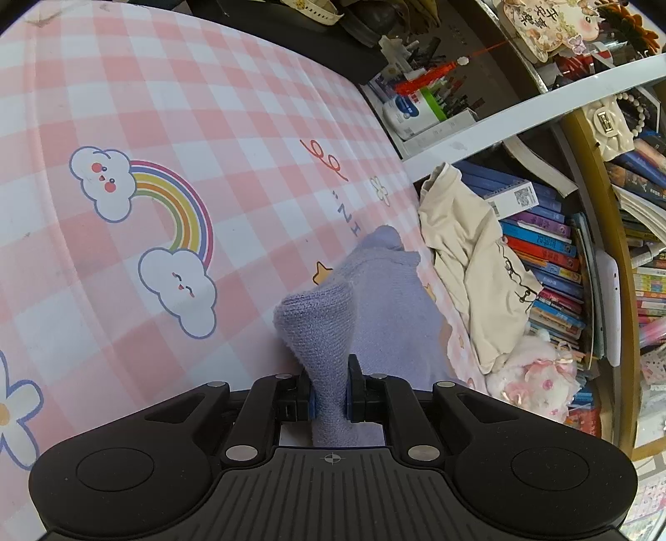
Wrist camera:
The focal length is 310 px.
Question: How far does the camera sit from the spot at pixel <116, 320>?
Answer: 9.4 cm

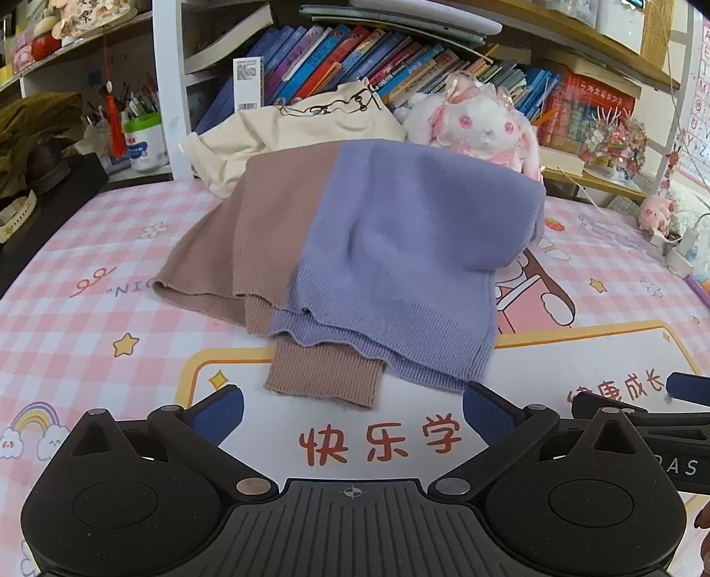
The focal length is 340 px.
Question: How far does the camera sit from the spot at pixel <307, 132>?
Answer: 44.2 cm

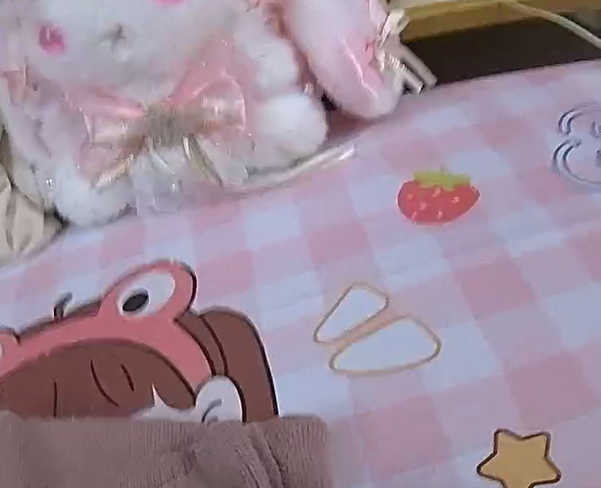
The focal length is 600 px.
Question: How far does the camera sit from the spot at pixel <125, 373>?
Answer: 23.7 cm

